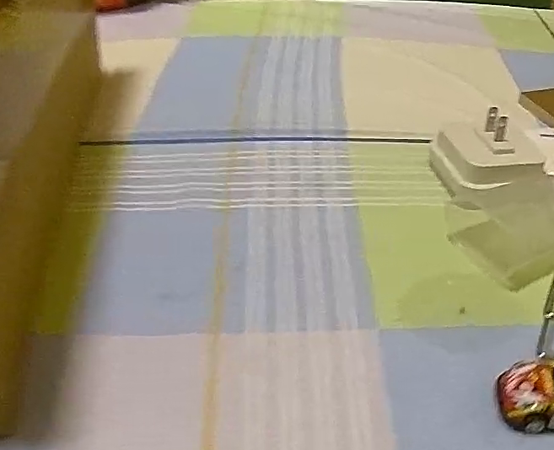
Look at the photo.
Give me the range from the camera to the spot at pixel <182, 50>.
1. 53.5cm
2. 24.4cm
1

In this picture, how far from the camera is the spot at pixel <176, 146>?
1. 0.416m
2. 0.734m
1

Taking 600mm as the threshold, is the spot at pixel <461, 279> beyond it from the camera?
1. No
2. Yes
1

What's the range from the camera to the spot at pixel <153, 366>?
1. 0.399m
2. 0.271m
2

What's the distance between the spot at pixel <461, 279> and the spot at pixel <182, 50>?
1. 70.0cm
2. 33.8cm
2

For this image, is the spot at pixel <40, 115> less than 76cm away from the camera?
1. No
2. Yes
2

